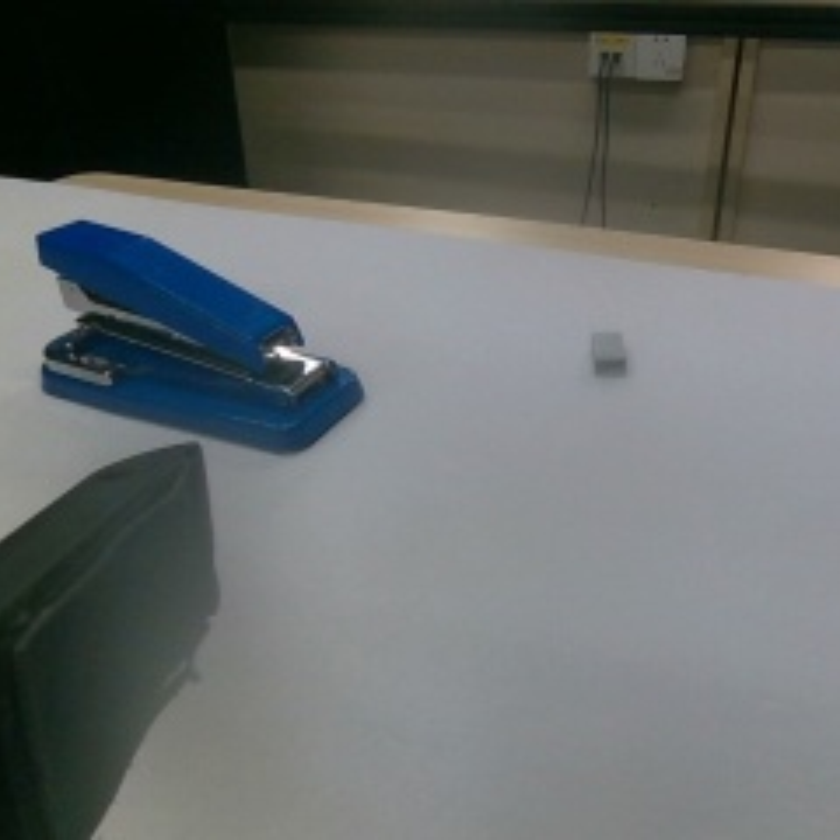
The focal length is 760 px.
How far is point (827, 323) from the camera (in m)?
0.343
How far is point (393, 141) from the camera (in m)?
1.559
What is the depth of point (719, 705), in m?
0.181
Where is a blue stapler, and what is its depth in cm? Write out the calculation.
Pixel: (180, 355)
Edge pixels: (173, 426), (212, 273)
Apparent span = √((212 − 173)² + (426 − 273)²) = 158 px
True span ≈ 5.9 cm
Distance = focal length × true span ÷ apparent span = 760 × 5.9 ÷ 158 = 28.4 cm
